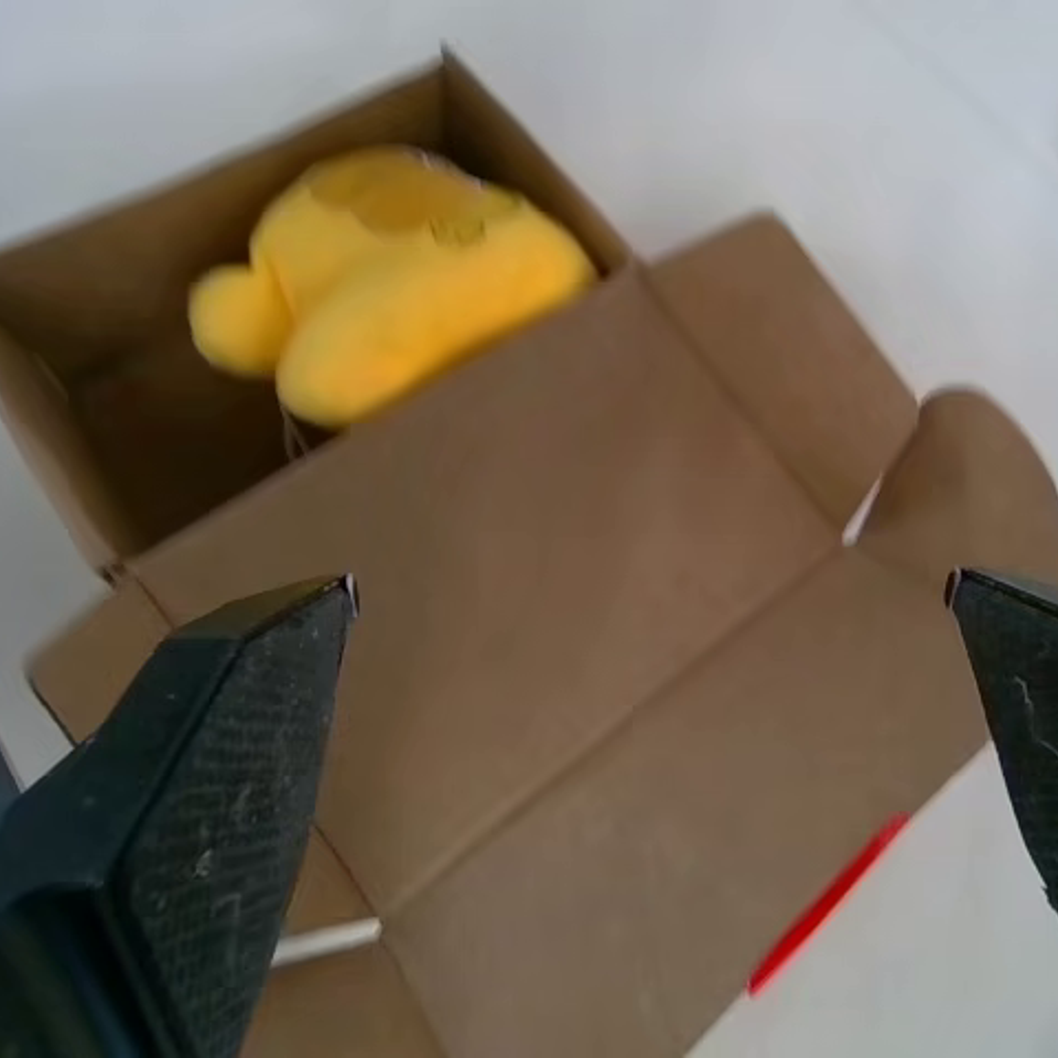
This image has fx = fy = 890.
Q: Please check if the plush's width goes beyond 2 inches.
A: yes
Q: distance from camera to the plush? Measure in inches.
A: 8.2 inches
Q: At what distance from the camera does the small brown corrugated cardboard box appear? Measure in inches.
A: 7.6 inches
